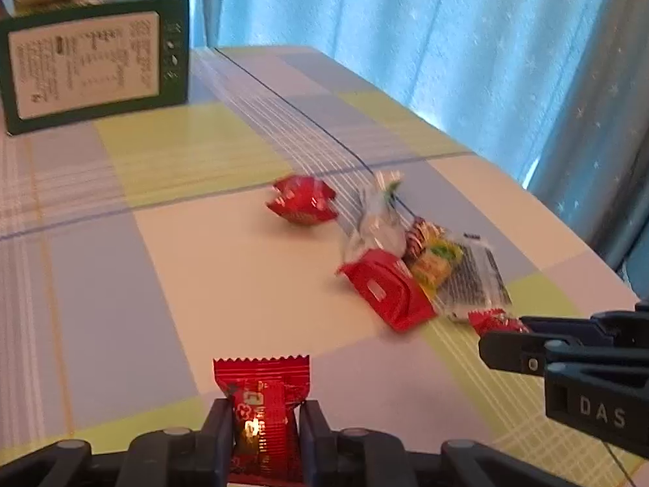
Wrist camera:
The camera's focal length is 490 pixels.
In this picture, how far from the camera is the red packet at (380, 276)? Roughly 0.307 m from the viewpoint.
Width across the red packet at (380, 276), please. Around 0.034 m across.
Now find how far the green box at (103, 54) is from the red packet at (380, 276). Somewhere around 0.354 m.
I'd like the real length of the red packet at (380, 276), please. I'd guess 0.058 m.
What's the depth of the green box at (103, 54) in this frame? 0.428 m or so.
